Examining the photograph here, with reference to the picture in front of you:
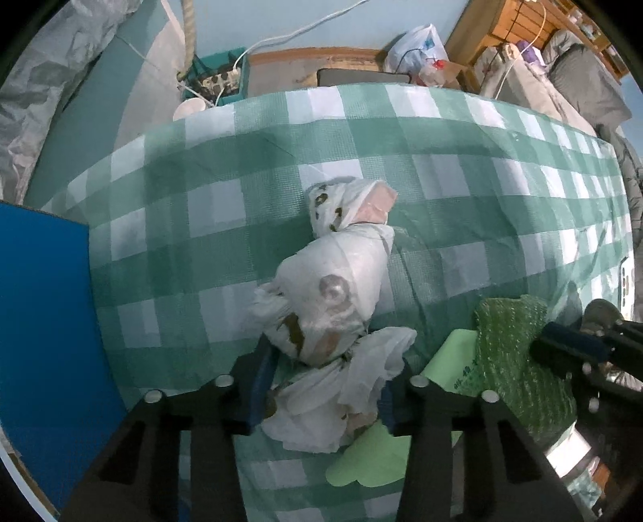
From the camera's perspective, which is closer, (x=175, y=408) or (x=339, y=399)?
(x=175, y=408)

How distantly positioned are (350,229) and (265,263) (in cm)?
5.1

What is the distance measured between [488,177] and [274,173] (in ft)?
0.468

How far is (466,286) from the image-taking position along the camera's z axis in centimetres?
13.0

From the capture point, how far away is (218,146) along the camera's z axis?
0.128m

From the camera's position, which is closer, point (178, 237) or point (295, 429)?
point (295, 429)

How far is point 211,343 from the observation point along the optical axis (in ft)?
0.410

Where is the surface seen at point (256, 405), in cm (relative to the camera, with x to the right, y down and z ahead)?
(-2.2, 4.6, 7.3)

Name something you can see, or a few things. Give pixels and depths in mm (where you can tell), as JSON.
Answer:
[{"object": "blue board", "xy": [44, 321]}, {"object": "green checked tablecloth", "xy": [442, 181], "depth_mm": 132}]

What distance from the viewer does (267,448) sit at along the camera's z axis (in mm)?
123

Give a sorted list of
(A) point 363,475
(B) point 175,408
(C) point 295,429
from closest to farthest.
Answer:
(B) point 175,408
(C) point 295,429
(A) point 363,475

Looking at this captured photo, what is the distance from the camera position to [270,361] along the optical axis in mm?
93

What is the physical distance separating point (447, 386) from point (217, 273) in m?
0.153

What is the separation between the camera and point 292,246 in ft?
0.420

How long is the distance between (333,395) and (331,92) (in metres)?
0.171

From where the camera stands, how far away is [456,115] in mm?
133

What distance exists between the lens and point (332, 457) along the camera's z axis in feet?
0.407

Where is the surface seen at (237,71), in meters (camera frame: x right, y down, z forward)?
(-0.349, -0.843, 0.747)
